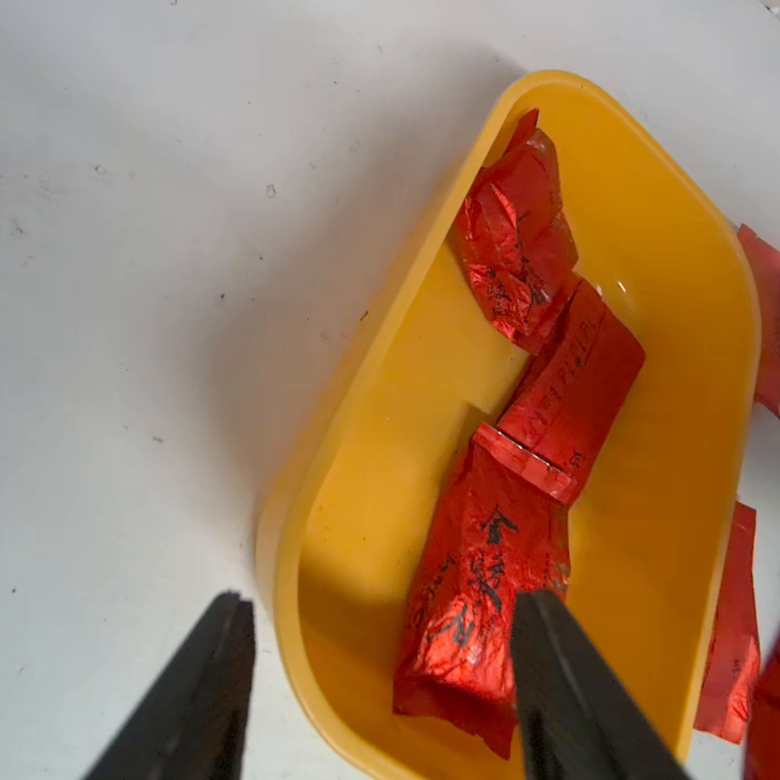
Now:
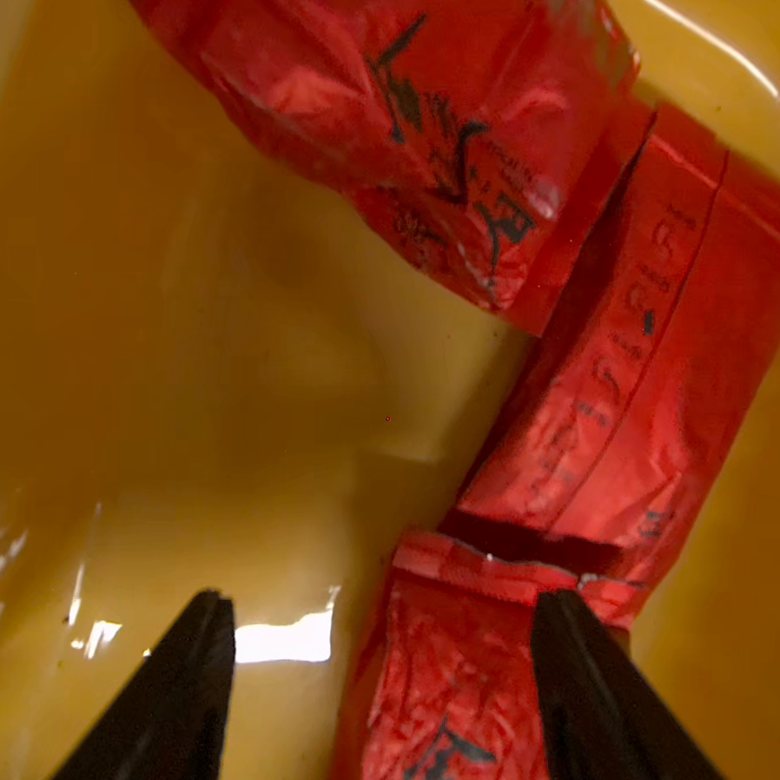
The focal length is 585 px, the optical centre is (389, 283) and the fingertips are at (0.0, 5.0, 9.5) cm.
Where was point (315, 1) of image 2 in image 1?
[504, 196]
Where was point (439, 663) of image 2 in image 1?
[494, 483]
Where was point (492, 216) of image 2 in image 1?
[531, 291]
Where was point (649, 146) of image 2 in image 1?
[579, 291]
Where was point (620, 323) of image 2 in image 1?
[568, 357]
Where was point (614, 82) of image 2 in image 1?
[569, 263]
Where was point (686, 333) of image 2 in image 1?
[592, 372]
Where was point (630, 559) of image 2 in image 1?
[566, 472]
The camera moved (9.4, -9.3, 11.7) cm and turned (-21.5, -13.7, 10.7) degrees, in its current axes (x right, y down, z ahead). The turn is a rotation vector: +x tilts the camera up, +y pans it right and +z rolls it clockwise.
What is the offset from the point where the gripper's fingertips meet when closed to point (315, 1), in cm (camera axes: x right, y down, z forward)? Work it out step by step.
Same point in image 1: (504, 196)
Lens distortion: small
With the camera's turn undone = (504, 196) rotated by (21.5, 13.7, -10.7) degrees = (645, -115)
Disparity in x = 645 - 315 = 330 px
Pixels from centre = 645 - 389 = 256 px
Depth = (focal length · move right - pixels from centre · move ahead) / disparity = (585 · 9.4 - 256 · 11.7) / 330 = (5499 - 2995.2) / 330 = 2503.8 / 330 = 7.6 cm
Right of the camera ≈ -1.0 cm
Down from the camera ≈ -3.4 cm
From the fingertips = (right, down, depth) - fingertips = (-1.0, -3.4, 7.6) - (0.0, 5.0, 9.5) = (-1.0, -8.4, -1.9) cm
Between the fingers? no
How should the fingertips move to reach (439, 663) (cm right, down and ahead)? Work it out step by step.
Same point in image 1: (494, 483)
Lens distortion: small
With the camera's turn undone = (494, 483) rotated by (21.5, 13.7, -10.7) degrees = (656, 226)
Disparity in y = 226 - 663 = -437 px
Pixels from centre = 226 - 283 = -57 px
Depth = (focal length · move down - pixels from centre · move ahead) / disparity = (585 · (-9.3) - (-57) · 11.7) / (-437) = (-5440.5 - (-666.9)) / (-437) = -4773.6 / (-437) = 10.9 cm
Right of the camera ≈ 0.9 cm
Down from the camera ≈ 6.6 cm
From the fingertips = (right, down, depth) - fingertips = (0.9, 6.6, 10.9) - (0.0, 5.0, 9.5) = (0.9, 1.6, 1.4) cm
Between the fingers? no
